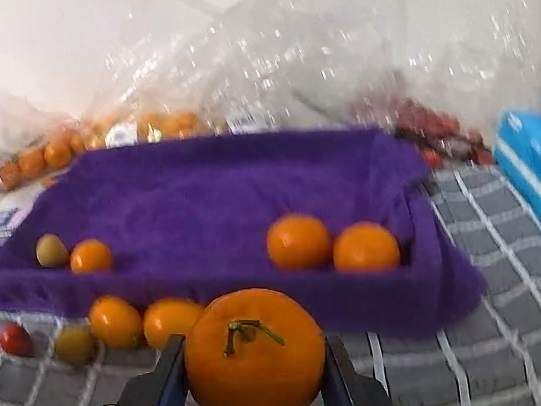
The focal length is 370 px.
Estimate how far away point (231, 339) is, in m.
0.097
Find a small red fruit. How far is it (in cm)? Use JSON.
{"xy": [15, 340], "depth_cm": 21.1}
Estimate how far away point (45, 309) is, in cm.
24.2
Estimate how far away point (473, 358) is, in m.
0.174
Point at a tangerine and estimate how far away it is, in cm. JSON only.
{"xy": [252, 348], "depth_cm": 9.7}
